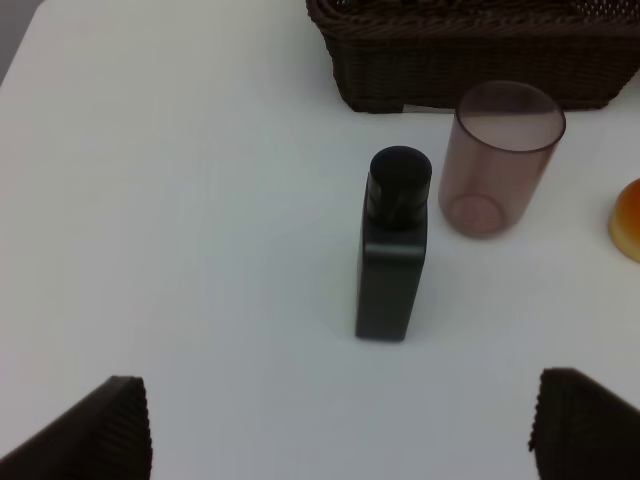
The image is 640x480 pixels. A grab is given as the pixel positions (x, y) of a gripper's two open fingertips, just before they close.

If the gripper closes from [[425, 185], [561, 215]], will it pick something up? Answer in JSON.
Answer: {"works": false, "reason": "slips"}

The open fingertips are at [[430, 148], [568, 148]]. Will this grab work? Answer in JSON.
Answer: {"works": true}

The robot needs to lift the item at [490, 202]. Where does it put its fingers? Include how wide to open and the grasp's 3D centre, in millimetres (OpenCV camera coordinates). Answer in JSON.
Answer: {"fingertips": [[433, 130], [568, 168]], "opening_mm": 88, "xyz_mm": [113, -61, 396]}

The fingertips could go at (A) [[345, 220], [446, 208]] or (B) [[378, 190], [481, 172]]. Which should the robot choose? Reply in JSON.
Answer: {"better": "A", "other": "finger_hits_object"}

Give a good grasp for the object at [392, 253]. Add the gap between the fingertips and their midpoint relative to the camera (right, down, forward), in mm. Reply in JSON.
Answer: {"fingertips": [[344, 217], [448, 220]], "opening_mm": 55, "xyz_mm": [38, -13, 320]}

